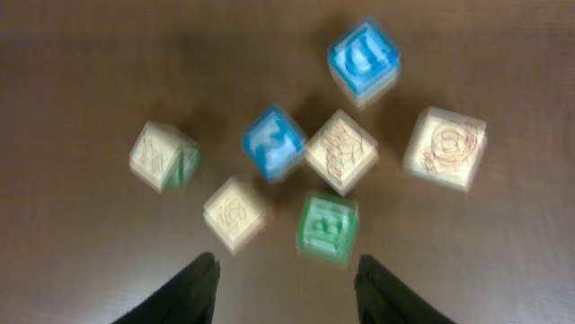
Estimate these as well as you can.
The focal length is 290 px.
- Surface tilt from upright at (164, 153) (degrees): 86
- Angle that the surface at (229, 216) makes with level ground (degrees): 4
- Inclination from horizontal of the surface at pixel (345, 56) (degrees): 4
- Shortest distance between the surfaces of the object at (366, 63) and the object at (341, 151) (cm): 1.1
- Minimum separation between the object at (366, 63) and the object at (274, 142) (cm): 3.5
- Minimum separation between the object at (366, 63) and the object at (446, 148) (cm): 2.6
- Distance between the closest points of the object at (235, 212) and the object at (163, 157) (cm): 3.2
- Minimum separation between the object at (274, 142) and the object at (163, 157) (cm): 4.6
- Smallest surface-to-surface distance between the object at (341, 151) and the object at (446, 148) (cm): 1.3
